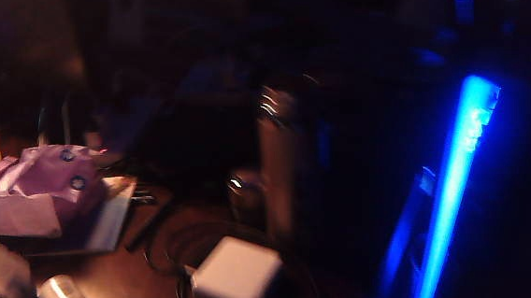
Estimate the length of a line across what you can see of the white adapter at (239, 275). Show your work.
Physical span ≈ 8.3 cm
Opposite edges: (202, 264), (269, 284)
Span in pixels = √((269 - 202)² + (284 - 264)²) = 70 px
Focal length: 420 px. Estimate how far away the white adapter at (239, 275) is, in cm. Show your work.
Depth = focal length × physical span / span in pixels = 420 × 8.3 / 70 = 49.8 cm
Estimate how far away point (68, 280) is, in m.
0.50
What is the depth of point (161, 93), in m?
0.90
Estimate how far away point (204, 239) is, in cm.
56.1
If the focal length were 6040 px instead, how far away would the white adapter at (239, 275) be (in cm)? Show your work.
Depth = focal length × physical span / span in pixels = 6040 × 8.3 / 70 = 716.2 cm
